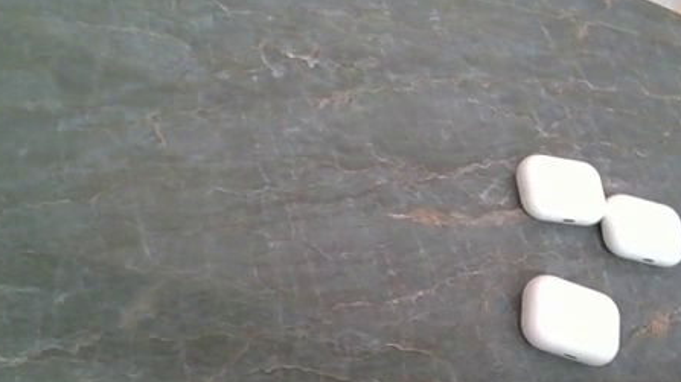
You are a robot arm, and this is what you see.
**width check, the white case @ (570, 321) vs 0.09 m: is it wider
A: Yes
B: No**
B

**depth from camera for the white case @ (570, 321)
A: 1.274 m
B: 0.647 m
C: 2.505 m
D: 0.329 m**
D

